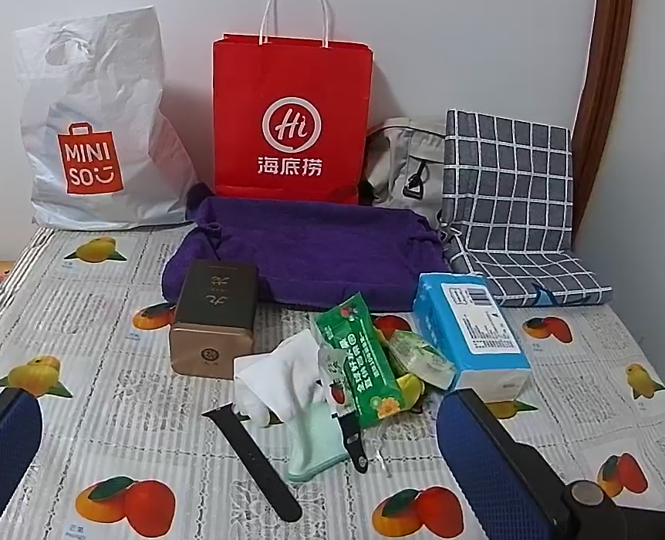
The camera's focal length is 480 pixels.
I'm wondering how far the surface at x=591, y=487 is from the surface at x=55, y=5. (in cm) Tell me briefly.
85.9 cm
hey which is further back, the surface at x=306, y=524 or the surface at x=271, y=194
Tell me briefly.
The surface at x=271, y=194 is further away.
I'd like the distance from the camera to the surface at x=297, y=153. (in cm) Tell me briefly.
That's 69.3 cm.
At what distance from the camera does the surface at x=467, y=366 appear, in cm? Tell me briefly.
It's 45.2 cm away.
Give me the depth of the surface at x=311, y=123. (in cm) Tell me briefly.
Looks like 67.0 cm.
Give an estimate of the distance between the surface at x=297, y=153 and the surface at x=311, y=123. (in cm) Tell me briefly.
Close to 5.1 cm.
How far off is the surface at x=306, y=524 from the surface at x=271, y=194, in cm? Tell me briefly.
Somewhere around 50.3 cm.
nearer the camera? the surface at x=591, y=487 or the surface at x=55, y=5
Tell me briefly.
That would be the surface at x=591, y=487.
